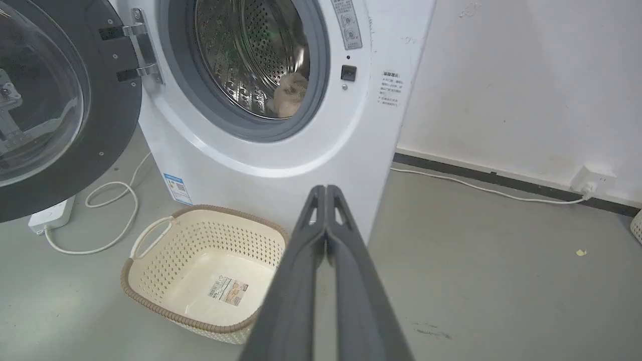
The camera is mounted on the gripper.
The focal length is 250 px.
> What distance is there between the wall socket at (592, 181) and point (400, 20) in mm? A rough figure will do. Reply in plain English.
About 980 mm apart.
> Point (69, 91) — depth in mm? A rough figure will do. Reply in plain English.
392 mm.
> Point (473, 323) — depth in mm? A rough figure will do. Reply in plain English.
It's roughly 553 mm from the lens.
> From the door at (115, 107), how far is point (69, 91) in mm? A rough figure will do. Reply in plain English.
It's about 76 mm.
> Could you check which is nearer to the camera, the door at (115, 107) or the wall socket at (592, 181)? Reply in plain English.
Pretty sure it's the door.
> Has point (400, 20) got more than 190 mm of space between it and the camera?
Yes.
